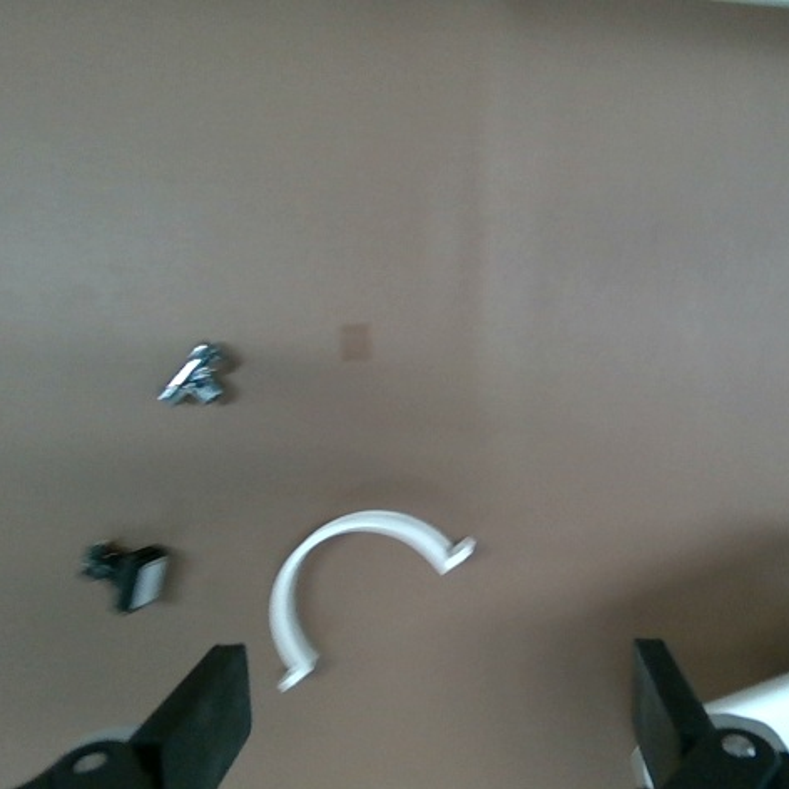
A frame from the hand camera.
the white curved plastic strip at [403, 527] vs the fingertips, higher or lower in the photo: higher
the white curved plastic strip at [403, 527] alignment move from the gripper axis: left: 6 cm, down: 7 cm
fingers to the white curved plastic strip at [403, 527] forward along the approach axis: 37 cm
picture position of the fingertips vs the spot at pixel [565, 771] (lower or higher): higher
